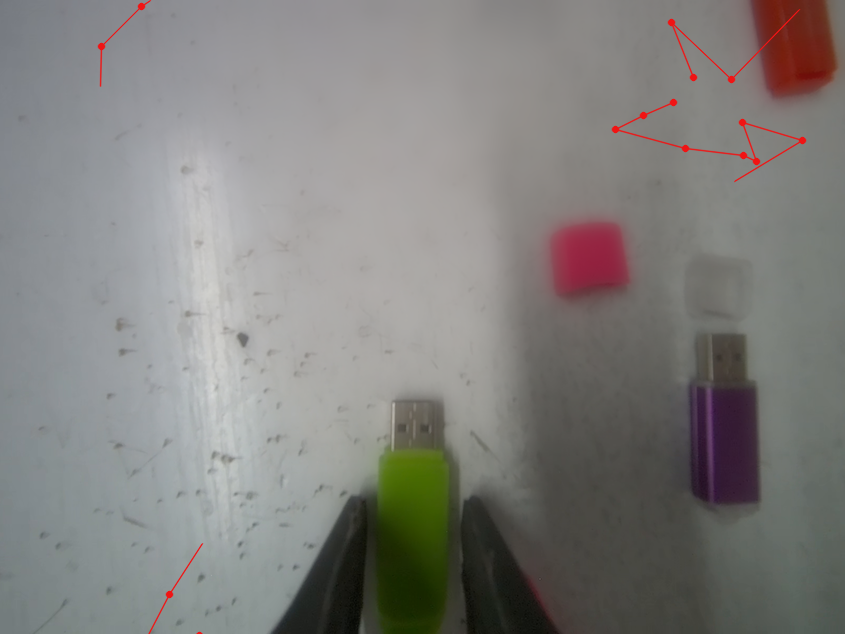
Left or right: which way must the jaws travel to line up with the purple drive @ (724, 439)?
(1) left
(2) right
(2)
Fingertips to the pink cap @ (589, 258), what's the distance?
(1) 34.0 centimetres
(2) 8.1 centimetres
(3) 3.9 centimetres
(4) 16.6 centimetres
(2)
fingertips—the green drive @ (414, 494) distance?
1.0 centimetres
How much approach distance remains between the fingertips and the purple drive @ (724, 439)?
1.3 centimetres
